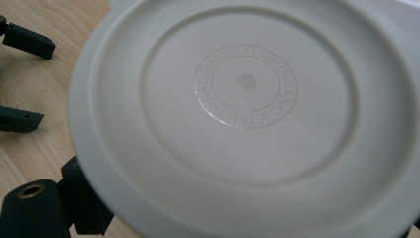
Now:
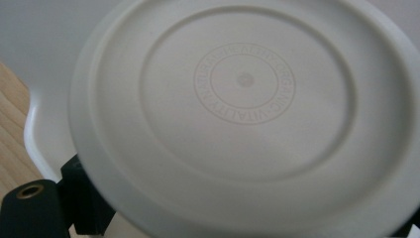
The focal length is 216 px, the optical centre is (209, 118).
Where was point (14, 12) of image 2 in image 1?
out of view
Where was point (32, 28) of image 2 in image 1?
out of view
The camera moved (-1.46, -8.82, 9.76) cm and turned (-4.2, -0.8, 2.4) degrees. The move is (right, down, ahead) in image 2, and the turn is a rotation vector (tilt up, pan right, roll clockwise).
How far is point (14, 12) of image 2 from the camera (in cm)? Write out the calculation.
Match in image 1: out of view, so can't triangulate
Estimated depth ≈ 7.0 cm
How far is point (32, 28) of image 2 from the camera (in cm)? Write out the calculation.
Match in image 1: out of view, so can't triangulate
Estimated depth ≈ 7.6 cm
